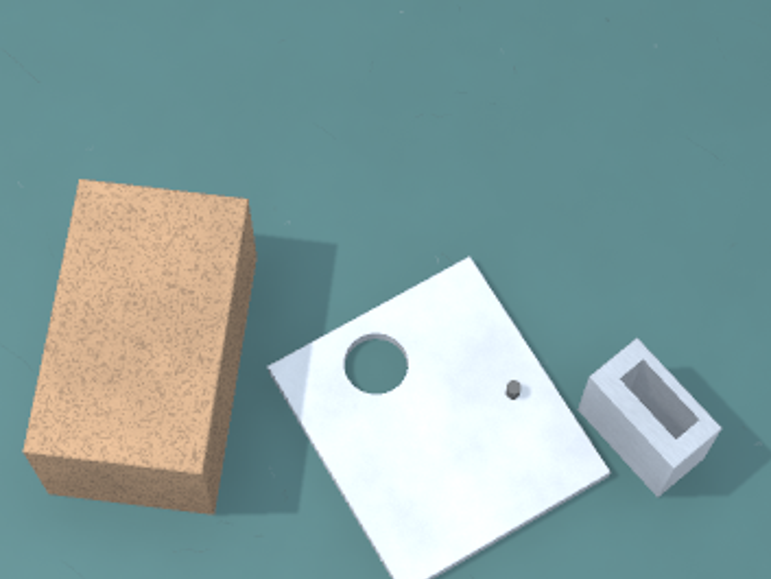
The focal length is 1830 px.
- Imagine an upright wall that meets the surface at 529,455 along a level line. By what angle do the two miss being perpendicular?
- 0°
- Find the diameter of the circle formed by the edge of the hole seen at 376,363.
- 36 millimeters
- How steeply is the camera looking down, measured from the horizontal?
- 68°
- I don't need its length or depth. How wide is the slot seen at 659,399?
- 17 millimeters
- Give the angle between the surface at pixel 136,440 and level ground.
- 0°
